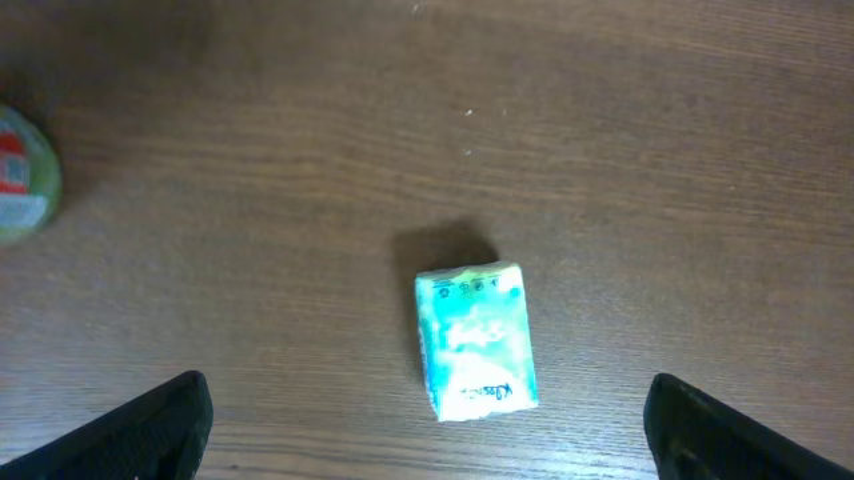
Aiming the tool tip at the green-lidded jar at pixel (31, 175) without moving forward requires 0.17 metres left and 0.02 metres up.
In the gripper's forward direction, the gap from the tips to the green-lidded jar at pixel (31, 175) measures 0.11 metres.
